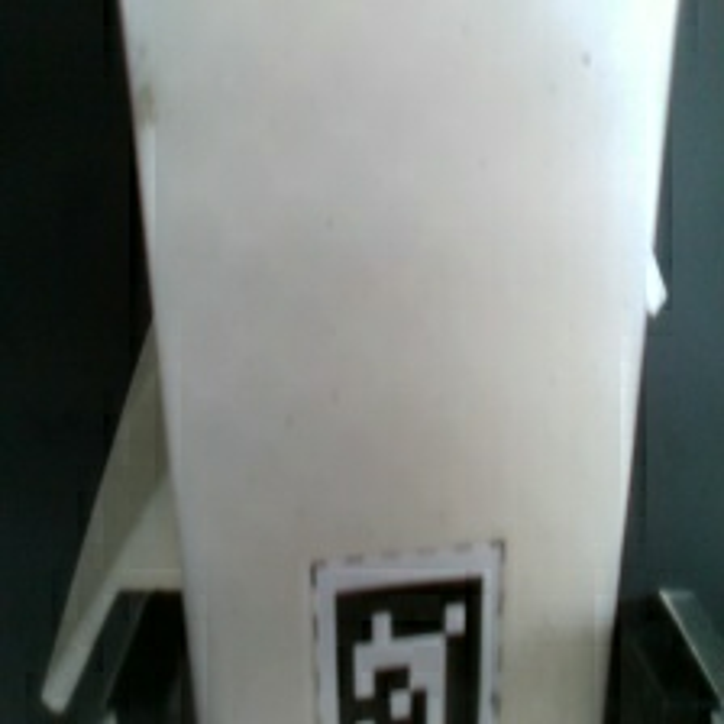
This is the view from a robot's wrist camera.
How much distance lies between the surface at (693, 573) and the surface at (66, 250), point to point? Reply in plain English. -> The vector from the surface at (693, 573) to the surface at (66, 250) has a length of 35 cm.
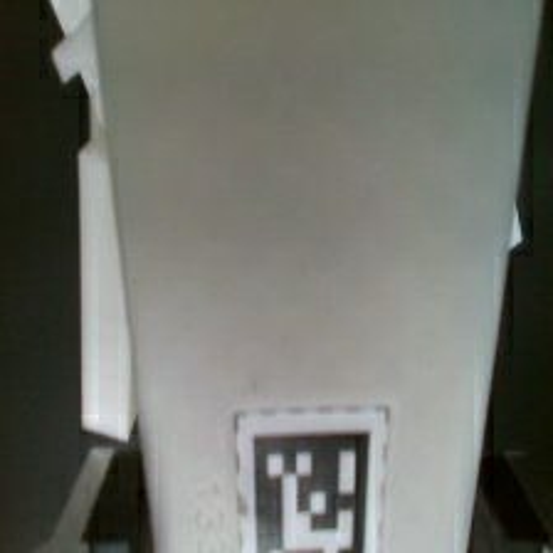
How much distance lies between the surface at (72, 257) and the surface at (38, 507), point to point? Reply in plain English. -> The vector from the surface at (72, 257) to the surface at (38, 507) has a length of 12 cm.
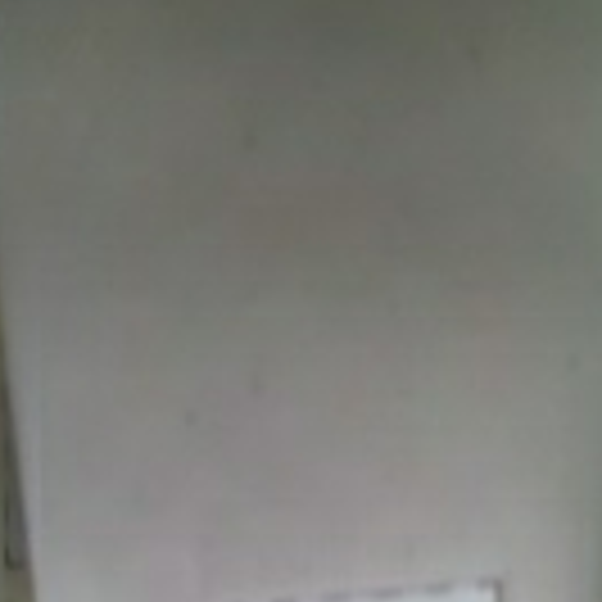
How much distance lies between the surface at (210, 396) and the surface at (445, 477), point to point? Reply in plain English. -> The vector from the surface at (210, 396) to the surface at (445, 477) has a length of 2 cm.
